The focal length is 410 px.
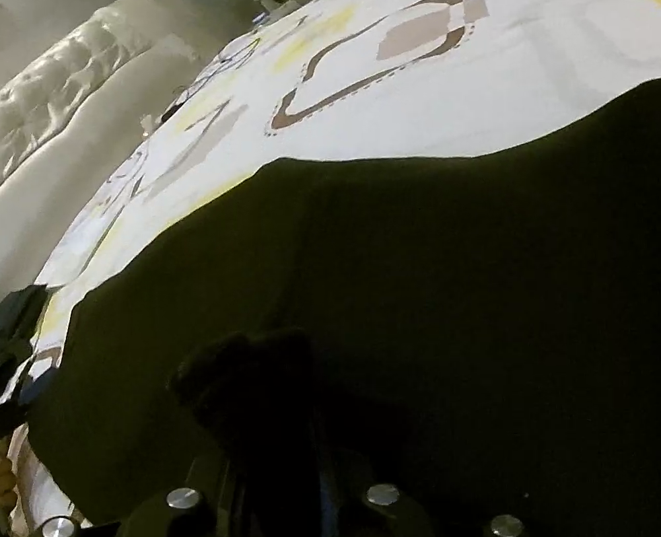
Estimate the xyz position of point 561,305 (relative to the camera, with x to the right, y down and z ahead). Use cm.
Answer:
(7.1, 0.9, 11.0)

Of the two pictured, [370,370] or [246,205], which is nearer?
[370,370]

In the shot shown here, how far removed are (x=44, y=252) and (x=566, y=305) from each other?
3.922ft

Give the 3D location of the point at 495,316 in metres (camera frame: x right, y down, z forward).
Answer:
(0.053, 0.014, 0.122)

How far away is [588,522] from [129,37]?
1.828 metres

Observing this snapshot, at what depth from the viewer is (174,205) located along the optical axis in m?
0.482

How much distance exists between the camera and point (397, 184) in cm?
19.0

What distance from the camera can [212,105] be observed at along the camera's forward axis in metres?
0.841

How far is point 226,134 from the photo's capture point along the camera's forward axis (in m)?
0.554

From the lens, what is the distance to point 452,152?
208 millimetres

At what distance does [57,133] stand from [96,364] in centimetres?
116.8

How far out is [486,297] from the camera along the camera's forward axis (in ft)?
0.420

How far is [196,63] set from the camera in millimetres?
1468

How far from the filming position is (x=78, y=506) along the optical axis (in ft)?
0.587

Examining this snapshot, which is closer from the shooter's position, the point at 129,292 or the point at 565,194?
the point at 565,194

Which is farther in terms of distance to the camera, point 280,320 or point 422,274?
point 280,320

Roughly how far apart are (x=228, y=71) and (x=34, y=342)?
96.9 cm
